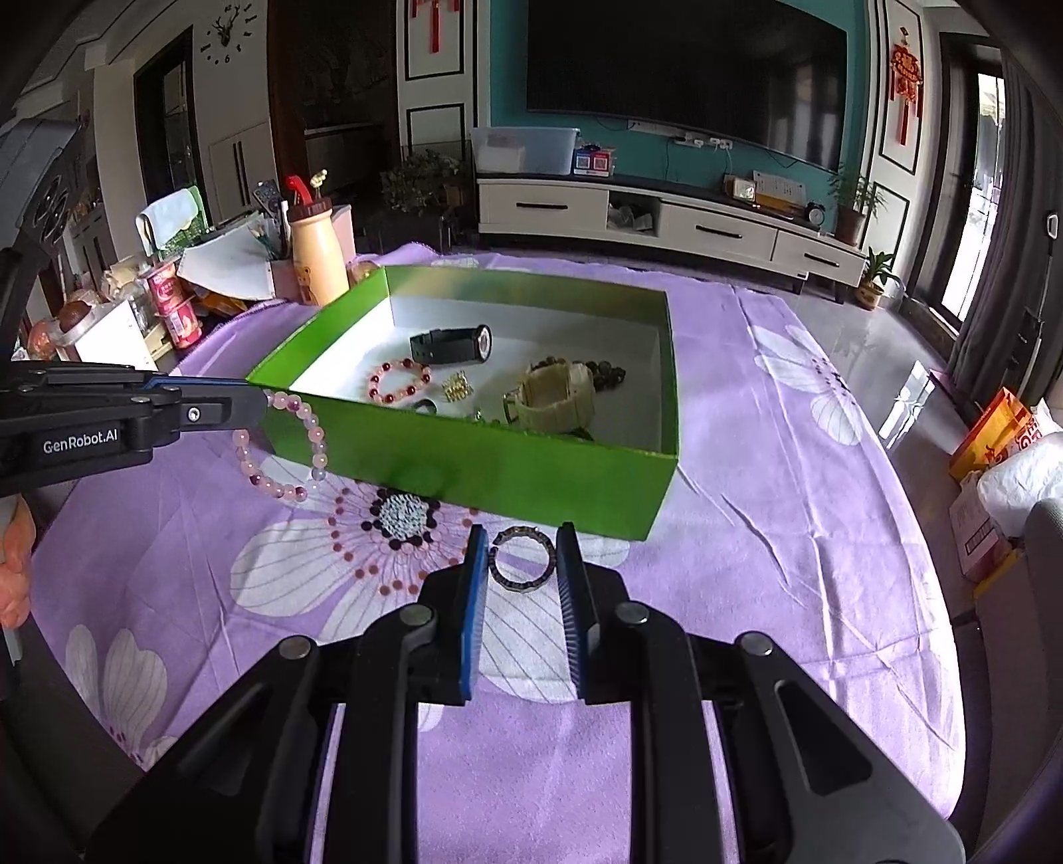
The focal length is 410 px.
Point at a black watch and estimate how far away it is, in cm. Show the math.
Pixel: (463, 343)
Endpoints: (411, 350), (492, 342)
Apparent size = sqrt((492 - 411)^2 + (350 - 342)^2) = 81 px
True size: about 7.3 cm
Depth = focal length * true size / apparent size = 410 * 7.3 / 81 = 37.0 cm
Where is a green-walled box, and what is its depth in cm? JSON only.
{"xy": [606, 484], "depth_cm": 20.6}
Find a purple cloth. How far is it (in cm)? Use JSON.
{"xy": [518, 760], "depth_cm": 14.5}
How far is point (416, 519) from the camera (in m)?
0.248
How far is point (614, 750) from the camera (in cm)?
14.6
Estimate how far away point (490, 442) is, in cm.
20.5
